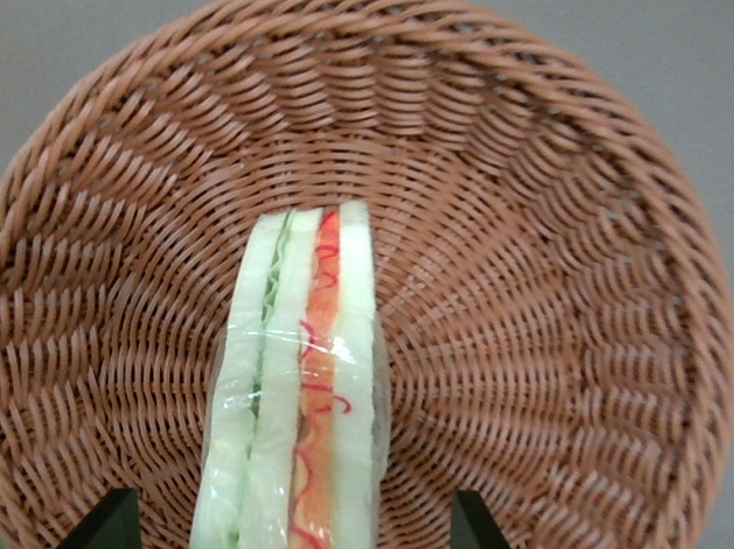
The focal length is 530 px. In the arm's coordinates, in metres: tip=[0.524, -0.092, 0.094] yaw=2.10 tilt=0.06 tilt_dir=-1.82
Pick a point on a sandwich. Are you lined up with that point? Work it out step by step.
Sandwich: pixel (300, 418)
Going straight down, the gripper lands at: (299, 499)
Error right in the image ≈ 0.000 m
Error up in the image ≈ 0.026 m
Image right, in the arm's axes = (cos(yaw), sin(yaw)) = (cos(2.10), sin(2.10)) = (-0.505, 0.863)
Image up, in the arm's axes = (-sin(yaw), cos(yaw)) = (-0.863, -0.505)
Move = error right × image right + error up × image up = 0.000 × (-0.505, 0.863) + 0.026 × (-0.863, -0.505) = (-0.022, -0.013) m
Target = tip + move = (0.524, -0.092) + (-0.022, -0.013) = (0.502, -0.105) m
Distance to move = √((-0.022)² + (-0.013)²) = 0.026 m
Lined up (within 0.02 m)? 0.026 ≥ 0.02, so no
